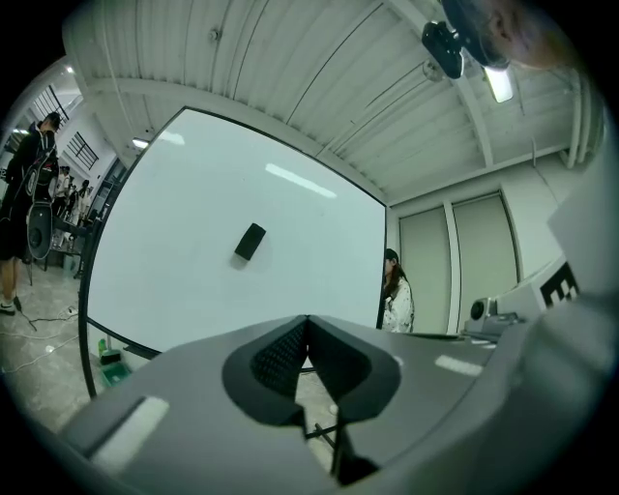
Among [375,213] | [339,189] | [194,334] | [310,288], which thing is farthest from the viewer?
[375,213]

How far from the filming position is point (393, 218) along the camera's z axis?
7.143 feet

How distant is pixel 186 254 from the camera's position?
12.76 inches

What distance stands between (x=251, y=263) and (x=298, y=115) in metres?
1.67

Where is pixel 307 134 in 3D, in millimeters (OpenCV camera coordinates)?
(-27, -1310, 1466)

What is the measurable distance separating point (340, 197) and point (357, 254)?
0.26m

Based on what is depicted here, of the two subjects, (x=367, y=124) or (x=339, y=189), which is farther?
(x=367, y=124)

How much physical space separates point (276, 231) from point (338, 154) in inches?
66.29

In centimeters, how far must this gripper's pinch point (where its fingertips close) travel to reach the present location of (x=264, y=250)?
35.7

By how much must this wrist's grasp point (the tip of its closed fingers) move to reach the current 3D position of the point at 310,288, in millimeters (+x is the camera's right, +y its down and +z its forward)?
(-3, 91, 377)

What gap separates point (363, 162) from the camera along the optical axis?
166.6 cm

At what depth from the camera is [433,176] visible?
147.8cm

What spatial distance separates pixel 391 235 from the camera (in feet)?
7.00

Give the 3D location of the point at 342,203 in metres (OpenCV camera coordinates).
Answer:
(0.147, -0.189, 0.618)

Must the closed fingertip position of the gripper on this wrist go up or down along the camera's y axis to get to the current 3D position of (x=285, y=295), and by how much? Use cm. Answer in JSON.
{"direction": "down", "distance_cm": 10.1}

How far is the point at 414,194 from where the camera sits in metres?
1.76

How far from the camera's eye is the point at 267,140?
49.0cm

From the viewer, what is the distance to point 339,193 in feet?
2.04

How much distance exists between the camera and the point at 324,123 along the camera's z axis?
128.1 centimetres

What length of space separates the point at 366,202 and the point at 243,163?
1.903 ft

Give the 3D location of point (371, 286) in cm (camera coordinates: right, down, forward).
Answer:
(28.7, 18.5, 62.8)

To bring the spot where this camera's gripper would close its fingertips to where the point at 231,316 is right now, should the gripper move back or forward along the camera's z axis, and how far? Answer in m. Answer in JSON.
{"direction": "forward", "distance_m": 0.248}

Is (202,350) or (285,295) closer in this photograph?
(202,350)

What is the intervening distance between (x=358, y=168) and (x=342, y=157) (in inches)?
11.00

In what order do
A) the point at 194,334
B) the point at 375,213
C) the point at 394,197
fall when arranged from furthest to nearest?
the point at 394,197
the point at 375,213
the point at 194,334

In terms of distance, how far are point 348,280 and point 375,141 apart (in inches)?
63.82

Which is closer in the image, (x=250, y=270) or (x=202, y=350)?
(x=202, y=350)
